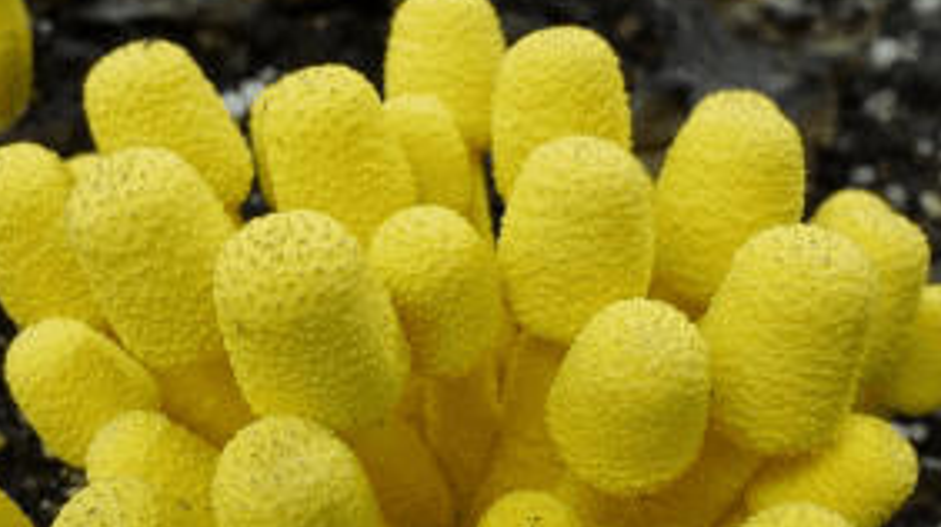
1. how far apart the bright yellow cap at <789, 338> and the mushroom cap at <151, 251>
roughly 5.3 cm
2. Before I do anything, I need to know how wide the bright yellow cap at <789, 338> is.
About 1.3 cm, judging by the image.
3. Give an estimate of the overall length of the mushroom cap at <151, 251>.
Somewhere around 1.8 cm.
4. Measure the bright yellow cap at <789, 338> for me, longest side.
1.9 cm.
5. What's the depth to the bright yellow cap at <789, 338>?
It's about 13.8 cm away.
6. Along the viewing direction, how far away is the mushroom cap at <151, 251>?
Close to 13.7 cm.
